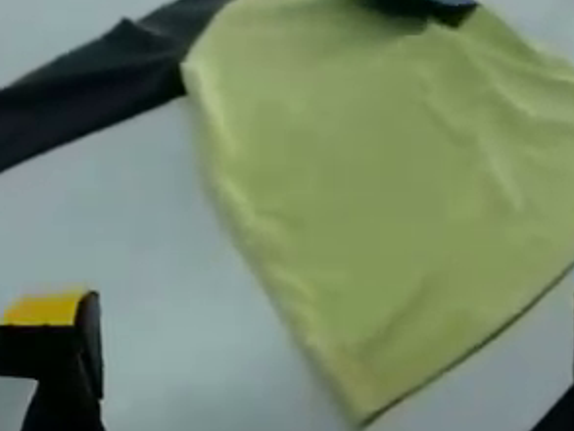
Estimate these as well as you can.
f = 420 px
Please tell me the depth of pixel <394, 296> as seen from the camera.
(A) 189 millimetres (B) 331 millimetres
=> A
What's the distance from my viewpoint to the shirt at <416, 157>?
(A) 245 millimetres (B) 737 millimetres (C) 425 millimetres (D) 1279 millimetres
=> A
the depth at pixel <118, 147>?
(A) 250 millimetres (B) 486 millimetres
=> A
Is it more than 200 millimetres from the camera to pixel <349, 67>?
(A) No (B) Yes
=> B
